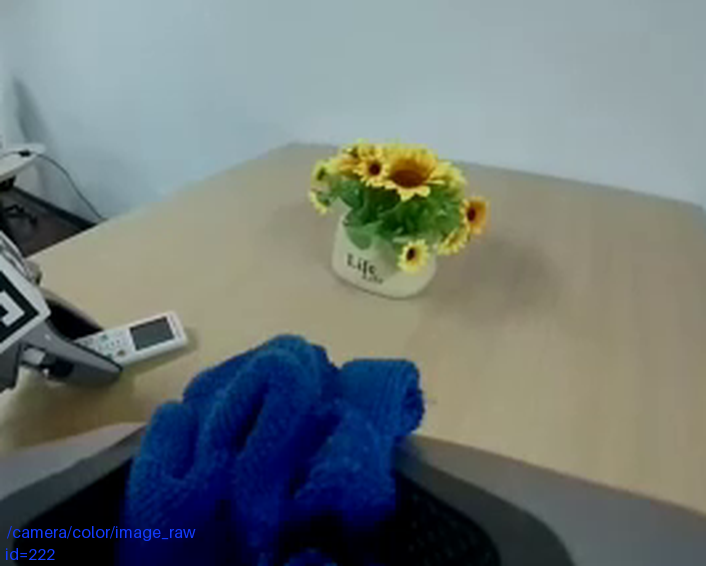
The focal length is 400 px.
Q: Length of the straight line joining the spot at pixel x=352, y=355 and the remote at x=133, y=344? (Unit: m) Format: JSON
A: {"answer_m": 0.215}
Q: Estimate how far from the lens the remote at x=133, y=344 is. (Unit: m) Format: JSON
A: {"answer_m": 0.361}
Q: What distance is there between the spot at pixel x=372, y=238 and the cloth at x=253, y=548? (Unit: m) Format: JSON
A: {"answer_m": 0.357}
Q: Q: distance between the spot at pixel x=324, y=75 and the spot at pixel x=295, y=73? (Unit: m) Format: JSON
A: {"answer_m": 0.089}
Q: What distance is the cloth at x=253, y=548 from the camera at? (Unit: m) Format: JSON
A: {"answer_m": 0.076}
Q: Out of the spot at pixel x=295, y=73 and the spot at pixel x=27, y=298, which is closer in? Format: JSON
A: {"answer": "spot at pixel x=27, y=298"}
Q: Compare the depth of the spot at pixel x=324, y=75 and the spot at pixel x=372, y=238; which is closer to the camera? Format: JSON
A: {"answer": "spot at pixel x=372, y=238"}
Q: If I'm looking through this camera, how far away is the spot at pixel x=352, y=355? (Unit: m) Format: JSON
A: {"answer_m": 0.382}
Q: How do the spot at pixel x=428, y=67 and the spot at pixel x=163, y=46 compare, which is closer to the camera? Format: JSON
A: {"answer": "spot at pixel x=428, y=67"}
